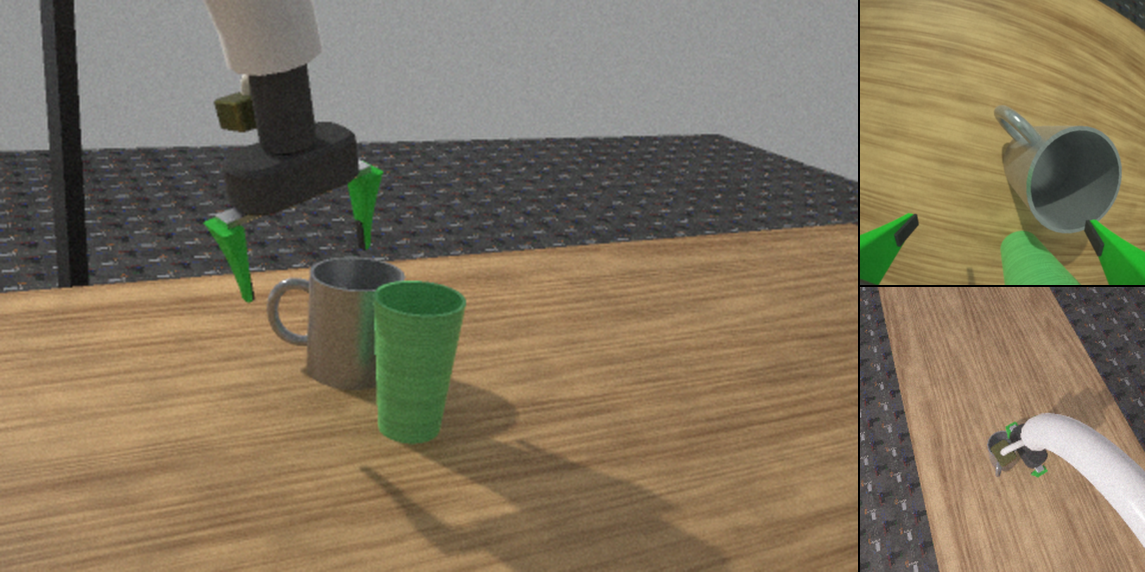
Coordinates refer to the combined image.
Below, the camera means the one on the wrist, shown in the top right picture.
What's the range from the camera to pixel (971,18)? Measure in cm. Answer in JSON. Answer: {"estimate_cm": 19.9}
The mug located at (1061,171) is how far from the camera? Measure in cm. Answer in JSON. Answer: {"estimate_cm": 22.4}
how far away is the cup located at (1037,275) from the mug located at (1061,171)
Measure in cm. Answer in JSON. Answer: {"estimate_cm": 12.1}
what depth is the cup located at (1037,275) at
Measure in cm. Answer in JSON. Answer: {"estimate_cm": 13.4}
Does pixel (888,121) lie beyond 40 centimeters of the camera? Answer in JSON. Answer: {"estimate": false}
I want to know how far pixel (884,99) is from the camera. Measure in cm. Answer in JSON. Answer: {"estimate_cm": 19.1}
